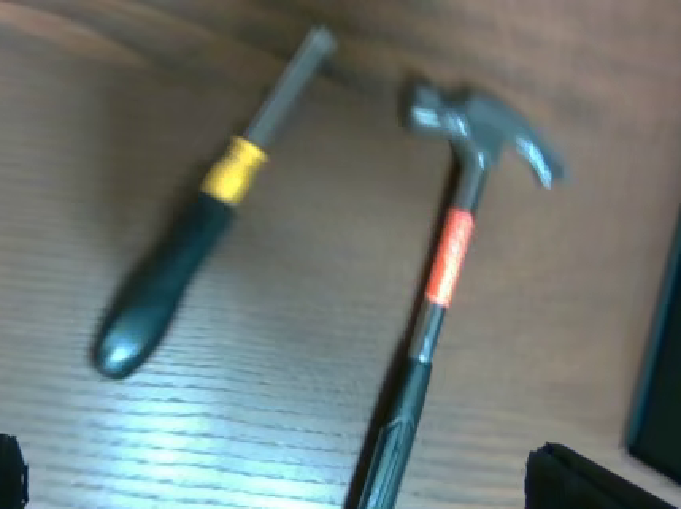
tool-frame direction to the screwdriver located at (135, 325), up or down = down
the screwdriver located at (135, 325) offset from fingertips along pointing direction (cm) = 8.8
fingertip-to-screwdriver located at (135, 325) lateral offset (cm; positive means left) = 5.0
